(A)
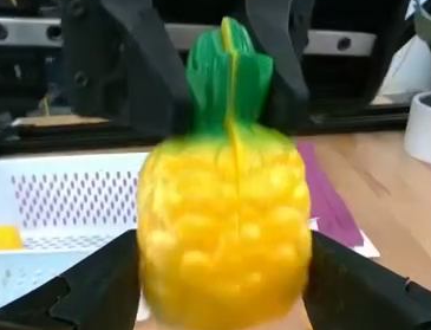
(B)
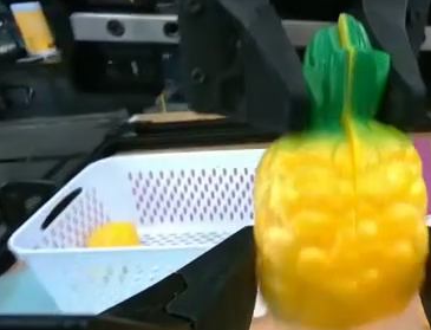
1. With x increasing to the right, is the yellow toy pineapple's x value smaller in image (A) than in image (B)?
Yes.
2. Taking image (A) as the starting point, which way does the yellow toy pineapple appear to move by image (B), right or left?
Right.
